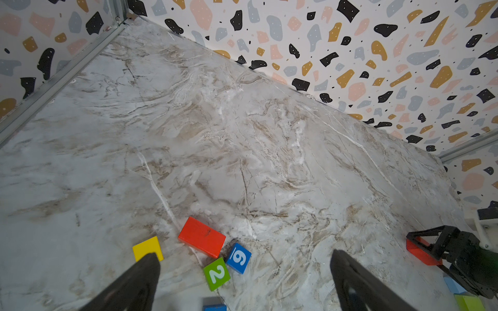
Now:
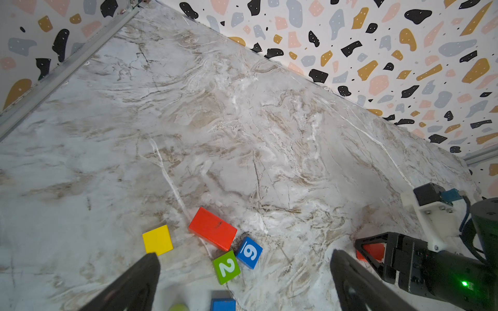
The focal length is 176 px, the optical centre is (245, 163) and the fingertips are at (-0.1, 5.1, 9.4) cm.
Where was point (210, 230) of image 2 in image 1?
[199, 238]
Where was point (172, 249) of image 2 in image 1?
[162, 259]
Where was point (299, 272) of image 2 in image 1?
[287, 274]
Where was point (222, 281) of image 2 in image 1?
[212, 288]
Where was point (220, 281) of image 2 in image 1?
[211, 288]
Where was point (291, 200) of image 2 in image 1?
[278, 205]
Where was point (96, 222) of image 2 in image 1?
[85, 237]
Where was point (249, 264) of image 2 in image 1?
[239, 270]
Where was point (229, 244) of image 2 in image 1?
[219, 251]
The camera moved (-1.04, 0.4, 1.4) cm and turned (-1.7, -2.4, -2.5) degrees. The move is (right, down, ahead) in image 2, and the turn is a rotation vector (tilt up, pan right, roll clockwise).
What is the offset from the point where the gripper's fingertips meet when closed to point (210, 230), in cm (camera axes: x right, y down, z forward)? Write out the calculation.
In image 1: (199, 238)
Lens distortion: small
Without the rotation = (199, 238) rotated by (1.7, 2.4, 2.5) degrees = (204, 229)
Parallax in x = 204 - 210 = -6 px, too small to triangulate
Estimated depth ~ 23.6 cm
Right of the camera ~ -4.8 cm
Down from the camera ~ 8.3 cm
Offset = (right, down, depth) - fingertips = (-4.8, 8.3, 23.6) - (-0.1, 5.1, 9.4) = (-4.7, 3.2, 14.2) cm
Would closing now pinch that exact spot? no
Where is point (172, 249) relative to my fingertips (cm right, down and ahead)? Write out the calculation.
In image 1: (162, 259)
Lens distortion: small
Without the rotation = (162, 259) rotated by (1.7, 2.4, 2.5) degrees = (168, 247)
Parallax in x = 168 - 172 = -4 px, too small to triangulate
Estimated depth ~ 22.5 cm
Right of the camera ~ -9.5 cm
Down from the camera ~ 10.2 cm
Offset = (right, down, depth) - fingertips = (-9.5, 10.2, 22.5) - (-0.1, 5.1, 9.4) = (-9.4, 5.1, 13.1) cm
Would closing now pinch that exact spot? no
